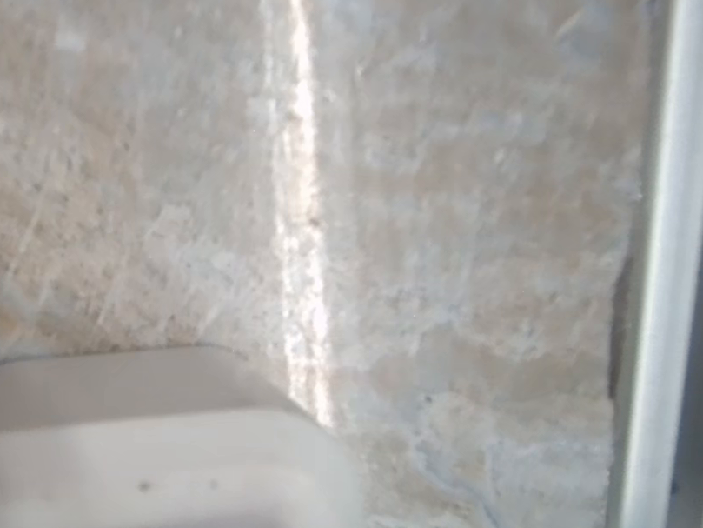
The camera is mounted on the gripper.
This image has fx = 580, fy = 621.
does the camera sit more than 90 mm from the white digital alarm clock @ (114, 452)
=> No.
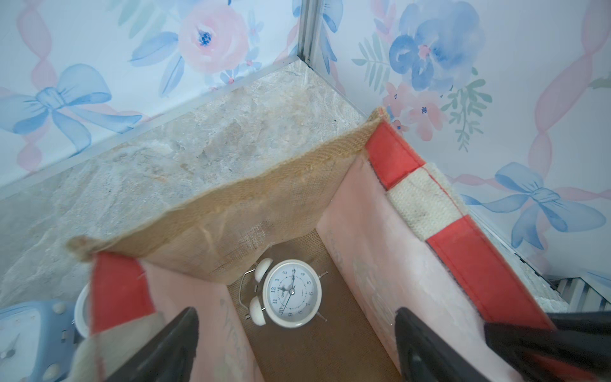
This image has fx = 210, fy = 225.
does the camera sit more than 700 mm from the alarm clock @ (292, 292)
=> No.
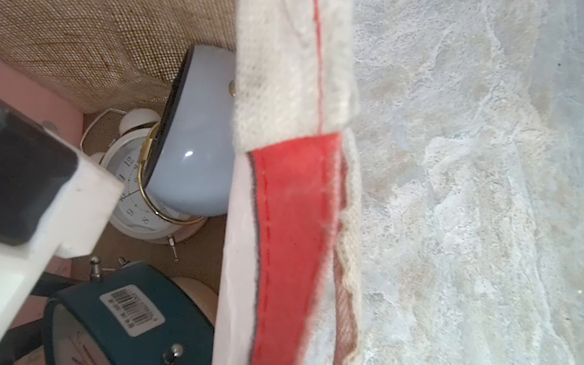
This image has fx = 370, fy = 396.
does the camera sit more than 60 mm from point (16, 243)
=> Yes.
